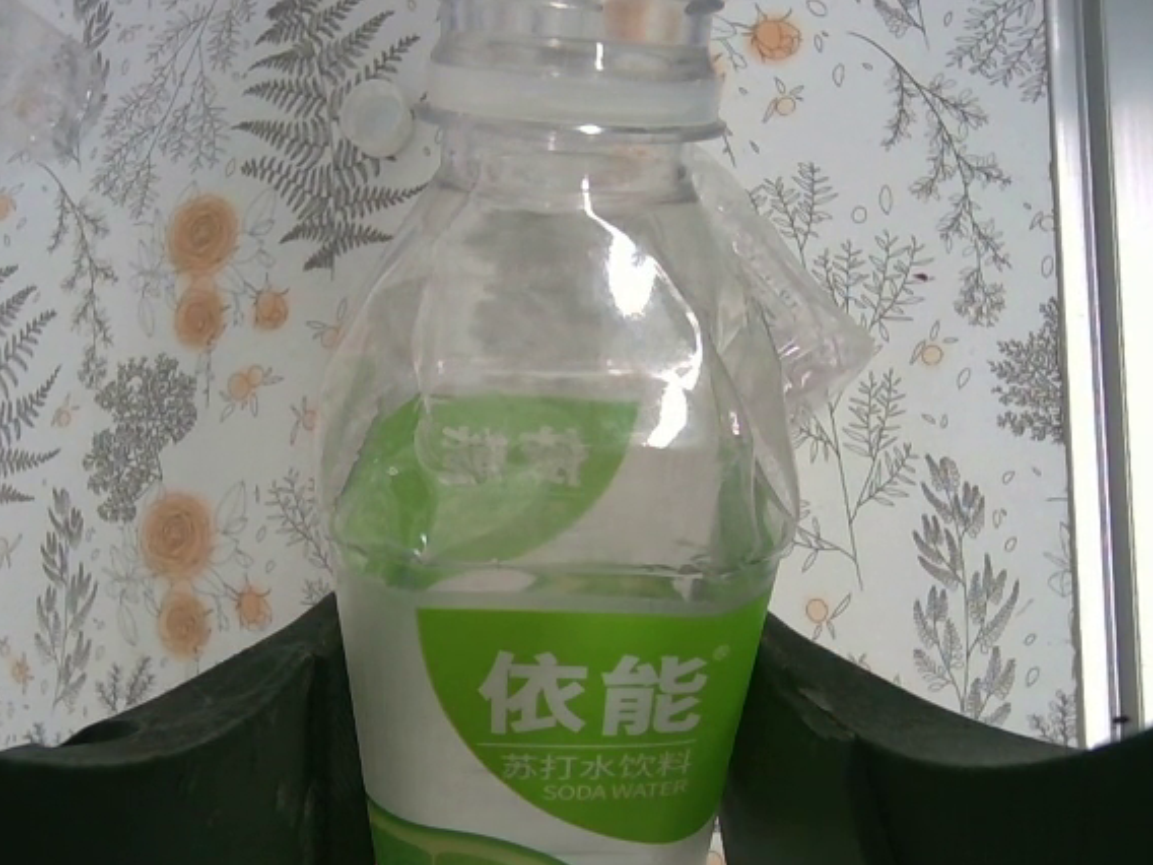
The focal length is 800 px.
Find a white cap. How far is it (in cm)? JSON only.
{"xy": [374, 108], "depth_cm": 36.8}
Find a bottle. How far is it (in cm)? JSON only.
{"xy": [559, 474], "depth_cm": 8.4}
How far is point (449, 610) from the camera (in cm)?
8.7
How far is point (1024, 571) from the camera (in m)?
0.29
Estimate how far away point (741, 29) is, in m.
0.33
